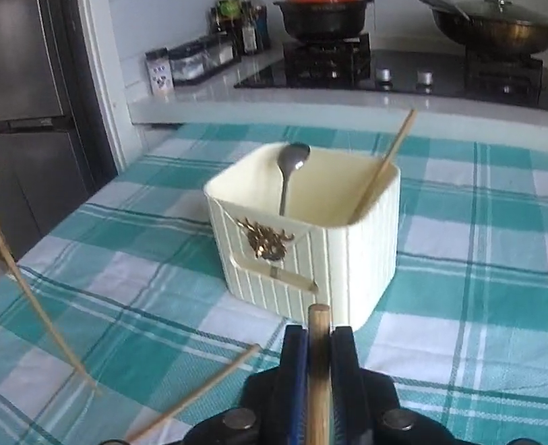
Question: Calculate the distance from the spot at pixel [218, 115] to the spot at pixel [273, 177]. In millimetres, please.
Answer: 452mm

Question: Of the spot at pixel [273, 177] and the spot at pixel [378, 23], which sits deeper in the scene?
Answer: the spot at pixel [378, 23]

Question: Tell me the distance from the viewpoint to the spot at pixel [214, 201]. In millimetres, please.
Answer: 372mm

